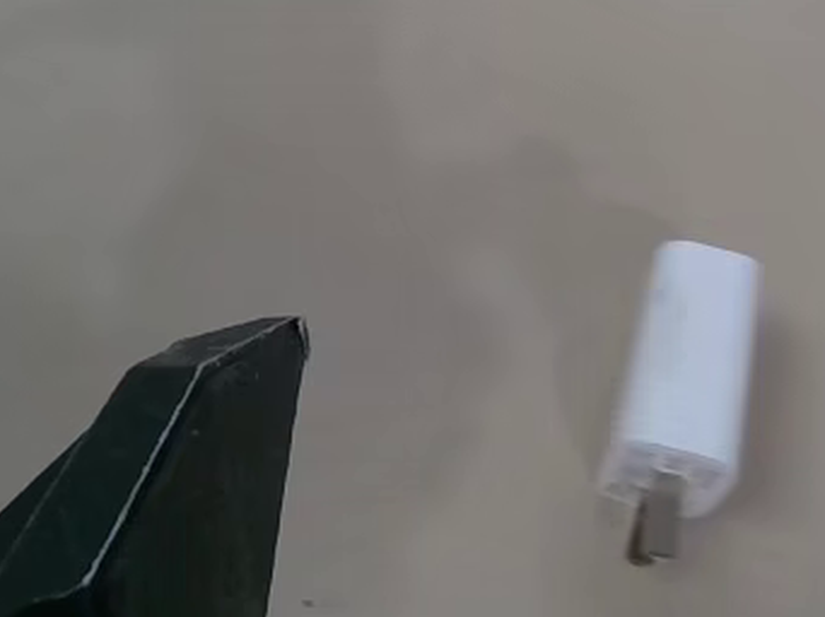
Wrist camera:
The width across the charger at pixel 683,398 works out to 2.3 cm.
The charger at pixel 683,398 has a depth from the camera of 17.3 cm.
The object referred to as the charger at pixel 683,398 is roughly 6.2 cm long.
